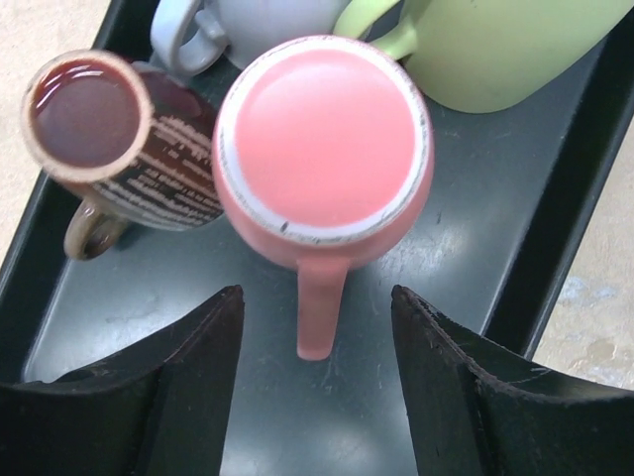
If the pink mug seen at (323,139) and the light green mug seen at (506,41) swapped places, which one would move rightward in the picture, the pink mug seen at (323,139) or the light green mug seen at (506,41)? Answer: the pink mug
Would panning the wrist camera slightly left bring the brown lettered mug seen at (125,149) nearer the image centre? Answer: yes
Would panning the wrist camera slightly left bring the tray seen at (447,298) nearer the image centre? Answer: no
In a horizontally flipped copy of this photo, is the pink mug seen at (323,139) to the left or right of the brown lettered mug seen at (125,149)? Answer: left
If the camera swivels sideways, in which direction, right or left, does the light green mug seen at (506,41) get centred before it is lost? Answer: right
